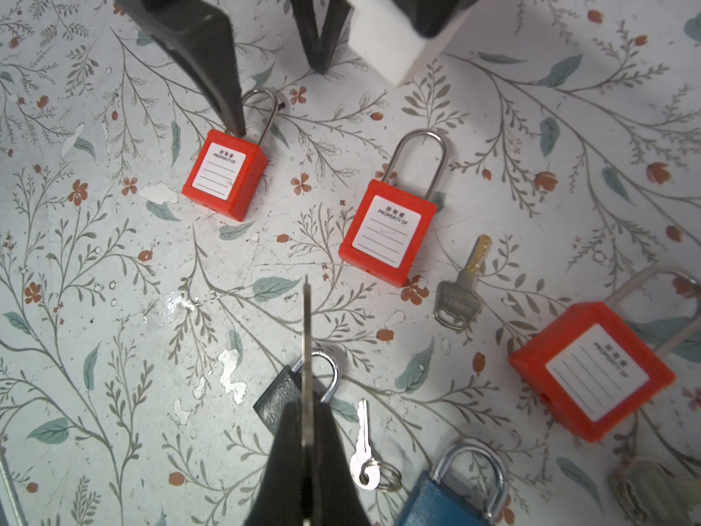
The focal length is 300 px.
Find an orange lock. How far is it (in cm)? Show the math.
Location: (231, 163)
Opposite edges: (208, 134), (267, 162)
Size in the image = √((267 - 208)² + (162 - 134)²) = 65 px
True size ≈ 4.2 cm
Distance from the camera = focal length × true size / size in the image = 300 × 4.2 / 65 = 19.4 cm
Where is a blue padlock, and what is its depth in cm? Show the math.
Location: (435, 506)
Opposite edges: (417, 482), (509, 482)
Size in the image = 509 - 417 = 92 px
True size ≈ 4.2 cm
Distance from the camera = focal length × true size / size in the image = 300 × 4.2 / 92 = 13.7 cm
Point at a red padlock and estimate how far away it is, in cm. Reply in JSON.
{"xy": [586, 365], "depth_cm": 13.5}
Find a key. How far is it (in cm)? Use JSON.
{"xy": [460, 303], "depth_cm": 16.7}
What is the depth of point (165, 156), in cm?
22.8
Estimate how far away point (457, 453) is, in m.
0.152
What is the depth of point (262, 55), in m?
0.228
